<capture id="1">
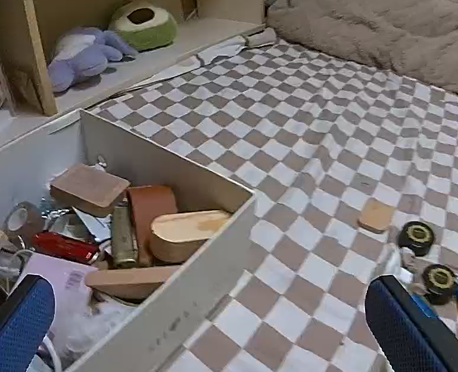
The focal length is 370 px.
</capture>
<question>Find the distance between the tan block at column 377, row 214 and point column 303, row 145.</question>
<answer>Roughly 179 mm.</answer>
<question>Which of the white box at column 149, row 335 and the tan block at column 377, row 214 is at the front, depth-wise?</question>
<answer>The white box is closer to the camera.</answer>
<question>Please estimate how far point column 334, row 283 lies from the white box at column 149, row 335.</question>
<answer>About 221 mm, straight-line.</answer>
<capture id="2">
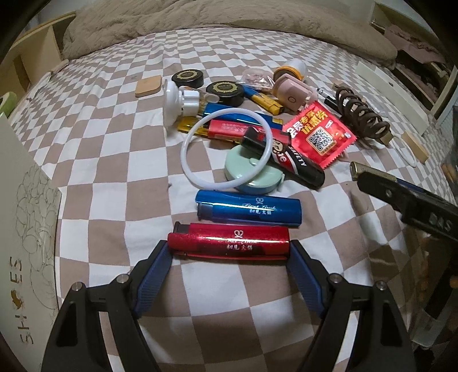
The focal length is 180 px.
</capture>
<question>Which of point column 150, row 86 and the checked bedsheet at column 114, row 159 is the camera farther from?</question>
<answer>Looks like point column 150, row 86.</answer>
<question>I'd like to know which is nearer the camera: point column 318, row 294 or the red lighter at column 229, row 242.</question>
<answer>Point column 318, row 294 is in front.</answer>
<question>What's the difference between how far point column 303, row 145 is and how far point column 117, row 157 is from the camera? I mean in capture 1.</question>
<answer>That's about 159 mm.</answer>
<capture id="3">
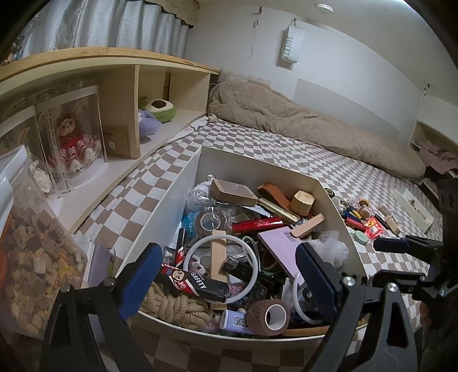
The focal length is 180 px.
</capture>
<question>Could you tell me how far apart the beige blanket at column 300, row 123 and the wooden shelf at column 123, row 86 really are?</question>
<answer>Close to 983 mm.</answer>
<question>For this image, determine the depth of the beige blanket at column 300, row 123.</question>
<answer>About 959 mm.</answer>
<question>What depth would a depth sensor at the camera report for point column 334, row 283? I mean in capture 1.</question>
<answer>Somewhere near 389 mm.</answer>
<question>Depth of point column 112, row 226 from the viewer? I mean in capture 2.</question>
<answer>About 119 mm.</answer>
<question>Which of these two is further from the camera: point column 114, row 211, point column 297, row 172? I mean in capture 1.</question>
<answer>Point column 297, row 172.</answer>
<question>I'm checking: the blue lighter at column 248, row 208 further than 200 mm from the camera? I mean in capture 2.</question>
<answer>Nope.</answer>
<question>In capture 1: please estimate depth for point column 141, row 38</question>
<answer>Approximately 790 mm.</answer>
